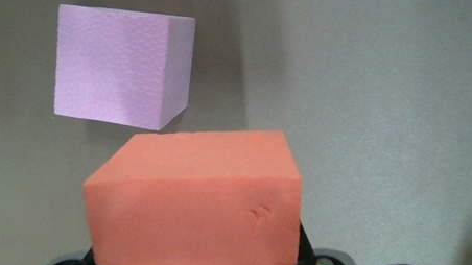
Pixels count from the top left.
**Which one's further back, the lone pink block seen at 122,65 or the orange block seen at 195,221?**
lone pink block

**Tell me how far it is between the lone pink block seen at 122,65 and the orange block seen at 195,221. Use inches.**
4.5

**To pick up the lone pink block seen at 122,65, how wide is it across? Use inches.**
3.1

